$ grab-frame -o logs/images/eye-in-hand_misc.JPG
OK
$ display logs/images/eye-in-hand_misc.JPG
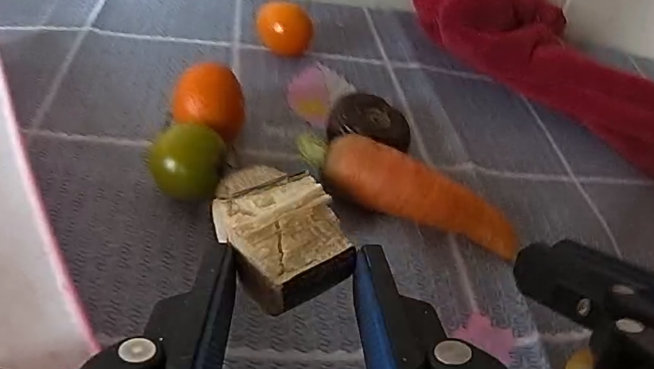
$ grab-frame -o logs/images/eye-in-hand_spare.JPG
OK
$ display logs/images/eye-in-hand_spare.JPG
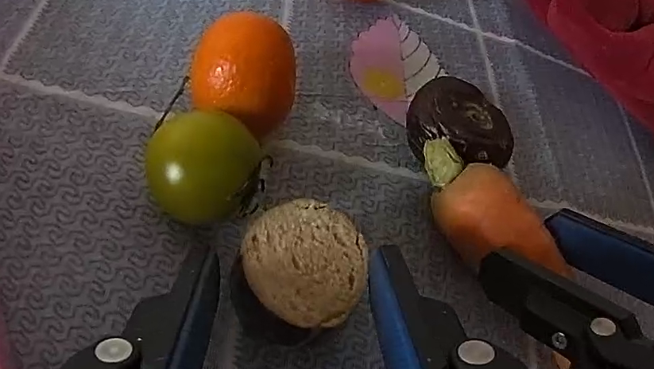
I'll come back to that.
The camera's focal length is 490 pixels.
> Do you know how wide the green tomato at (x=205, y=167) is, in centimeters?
3.3 cm
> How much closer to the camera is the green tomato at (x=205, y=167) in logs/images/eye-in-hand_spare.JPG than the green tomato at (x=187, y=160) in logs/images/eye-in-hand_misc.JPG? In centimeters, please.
6.7 cm
